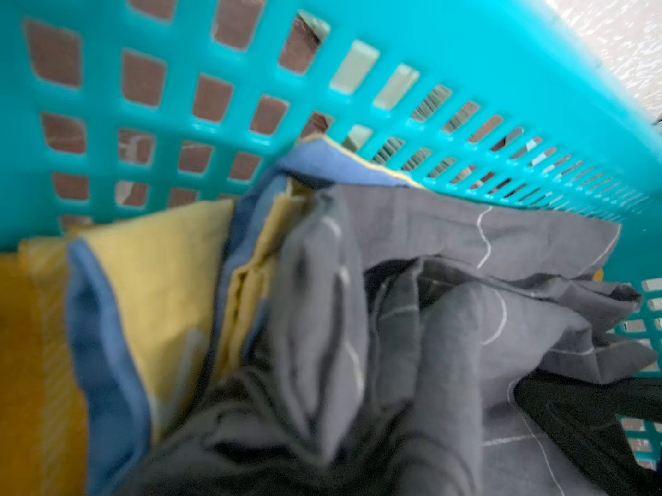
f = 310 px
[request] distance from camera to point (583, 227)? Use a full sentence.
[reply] Seen from the camera, point (583, 227) lies at a depth of 15cm.
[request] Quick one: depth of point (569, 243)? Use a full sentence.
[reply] From the viewpoint of this photo, point (569, 243) is 15cm away.
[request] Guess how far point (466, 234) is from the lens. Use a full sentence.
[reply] Point (466, 234) has a depth from the camera of 12cm.
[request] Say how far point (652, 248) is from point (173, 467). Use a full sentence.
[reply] The distance of point (652, 248) from point (173, 467) is about 27cm.
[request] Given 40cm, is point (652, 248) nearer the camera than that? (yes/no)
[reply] Yes.
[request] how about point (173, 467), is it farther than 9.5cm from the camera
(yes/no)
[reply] No.
